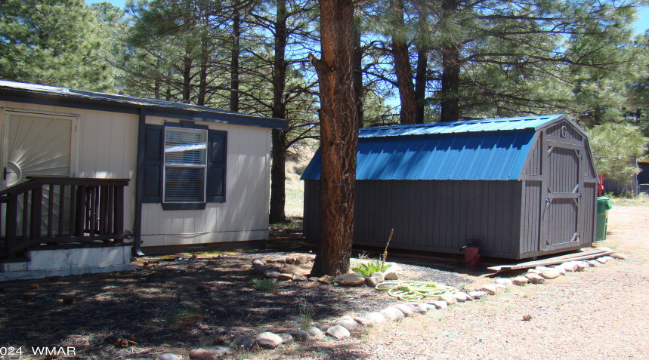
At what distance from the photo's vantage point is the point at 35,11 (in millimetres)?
14913

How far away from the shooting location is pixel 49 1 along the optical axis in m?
15.7

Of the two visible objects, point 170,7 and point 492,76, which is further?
point 492,76

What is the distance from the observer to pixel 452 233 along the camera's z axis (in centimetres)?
818

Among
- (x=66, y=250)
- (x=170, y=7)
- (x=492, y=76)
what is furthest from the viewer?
(x=492, y=76)

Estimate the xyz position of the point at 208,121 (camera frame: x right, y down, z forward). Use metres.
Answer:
(-1.90, -0.96, 8.33)

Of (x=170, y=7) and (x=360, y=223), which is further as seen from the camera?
(x=360, y=223)

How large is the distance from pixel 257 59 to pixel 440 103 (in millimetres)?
4592

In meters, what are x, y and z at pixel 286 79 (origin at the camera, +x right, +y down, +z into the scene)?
(-0.97, -2.57, 12.98)

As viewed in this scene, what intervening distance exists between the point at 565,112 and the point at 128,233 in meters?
9.61

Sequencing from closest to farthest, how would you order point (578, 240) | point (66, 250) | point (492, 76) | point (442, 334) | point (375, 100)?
point (442, 334), point (66, 250), point (578, 240), point (492, 76), point (375, 100)

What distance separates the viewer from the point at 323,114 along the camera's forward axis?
6.09 metres

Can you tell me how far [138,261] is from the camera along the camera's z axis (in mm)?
7233

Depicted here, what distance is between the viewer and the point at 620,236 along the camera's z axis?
468 inches

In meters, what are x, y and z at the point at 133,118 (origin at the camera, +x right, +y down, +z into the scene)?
(-2.89, -0.92, 7.64)

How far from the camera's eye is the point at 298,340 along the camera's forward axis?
3.92m

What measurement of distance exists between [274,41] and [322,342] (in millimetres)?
9710

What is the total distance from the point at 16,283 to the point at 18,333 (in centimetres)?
204

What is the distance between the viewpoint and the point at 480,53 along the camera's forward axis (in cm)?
1118

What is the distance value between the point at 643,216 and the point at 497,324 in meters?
14.0

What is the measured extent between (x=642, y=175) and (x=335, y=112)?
2990 centimetres

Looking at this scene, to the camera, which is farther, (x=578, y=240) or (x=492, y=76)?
(x=492, y=76)

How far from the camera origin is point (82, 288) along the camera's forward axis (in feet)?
17.6
